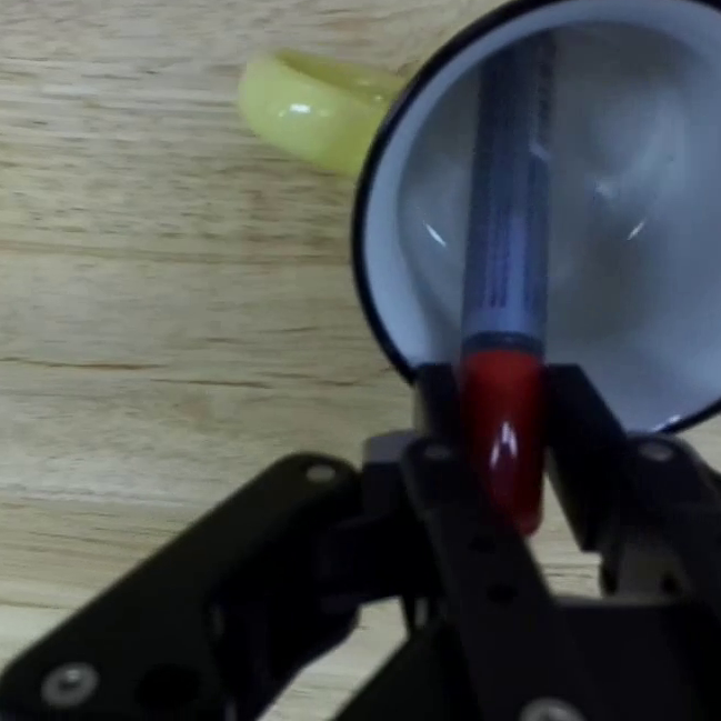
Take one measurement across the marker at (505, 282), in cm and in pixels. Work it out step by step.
Real size ≈ 1.7 cm
Endpoints: (463, 281), (545, 284)
Size in the image = √((545 - 463)² + (284 - 281)²) = 82 px
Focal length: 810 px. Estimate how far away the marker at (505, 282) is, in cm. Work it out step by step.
Distance = focal length · real size / size in the image = 810 · 1.7 / 82 = 16.8 cm
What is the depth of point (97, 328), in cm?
26.7
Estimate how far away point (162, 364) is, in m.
0.272
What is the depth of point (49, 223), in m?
0.254
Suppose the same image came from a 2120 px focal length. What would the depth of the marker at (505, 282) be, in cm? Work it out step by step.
Distance = focal length · real size / size in the image = 2120 · 1.7 / 82 = 44.0 cm
